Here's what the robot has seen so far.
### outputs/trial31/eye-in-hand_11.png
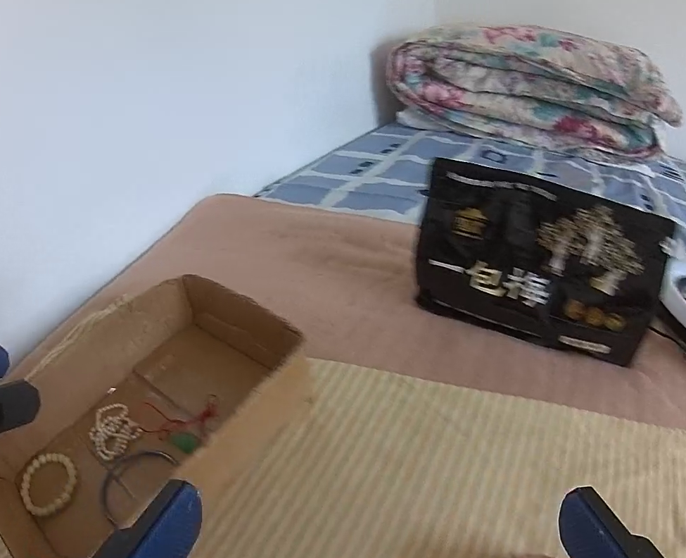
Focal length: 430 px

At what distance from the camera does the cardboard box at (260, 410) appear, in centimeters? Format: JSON {"answer_cm": 27.7}
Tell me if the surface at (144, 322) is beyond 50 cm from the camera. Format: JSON {"answer": false}
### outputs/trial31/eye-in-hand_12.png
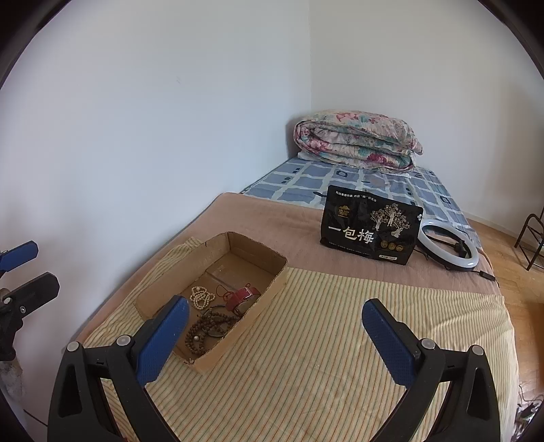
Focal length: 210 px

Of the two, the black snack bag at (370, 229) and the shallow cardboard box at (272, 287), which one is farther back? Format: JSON {"answer": "black snack bag"}
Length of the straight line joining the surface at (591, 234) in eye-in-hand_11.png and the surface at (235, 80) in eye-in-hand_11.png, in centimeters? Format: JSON {"answer_cm": 59.6}
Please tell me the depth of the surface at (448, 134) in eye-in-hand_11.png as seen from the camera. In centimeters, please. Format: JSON {"answer_cm": 106.3}
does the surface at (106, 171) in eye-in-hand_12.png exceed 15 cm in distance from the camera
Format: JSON {"answer": true}
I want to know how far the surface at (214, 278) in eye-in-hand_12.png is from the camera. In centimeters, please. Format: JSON {"answer_cm": 42.2}
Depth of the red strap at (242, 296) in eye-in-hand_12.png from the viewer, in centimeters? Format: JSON {"answer_cm": 32.4}
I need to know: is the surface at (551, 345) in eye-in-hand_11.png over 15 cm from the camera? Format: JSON {"answer": true}
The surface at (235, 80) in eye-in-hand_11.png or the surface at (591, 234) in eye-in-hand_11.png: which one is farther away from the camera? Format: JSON {"answer": "surface at (235, 80) in eye-in-hand_11.png"}
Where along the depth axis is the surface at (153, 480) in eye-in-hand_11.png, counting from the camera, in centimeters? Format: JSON {"answer_cm": 27.3}
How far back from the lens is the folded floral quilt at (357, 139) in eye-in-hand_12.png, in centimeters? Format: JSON {"answer_cm": 100.7}
